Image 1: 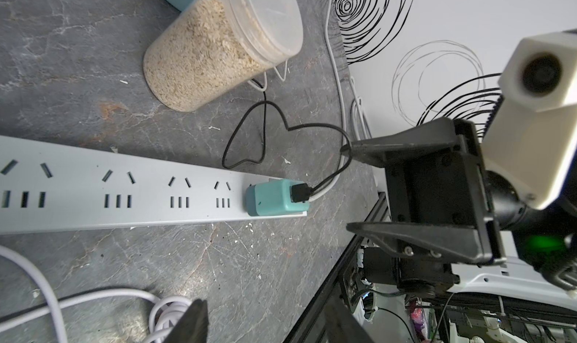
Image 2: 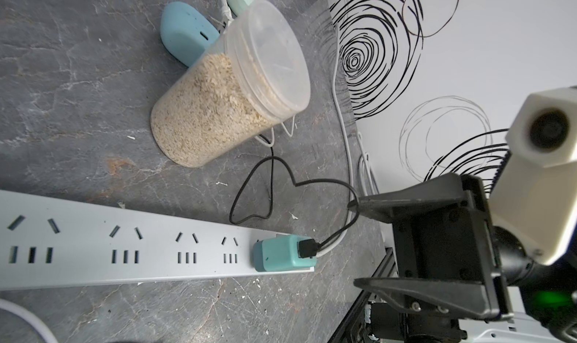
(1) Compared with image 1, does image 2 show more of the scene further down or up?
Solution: up
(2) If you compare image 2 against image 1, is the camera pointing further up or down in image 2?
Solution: up
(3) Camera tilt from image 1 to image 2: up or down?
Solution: up
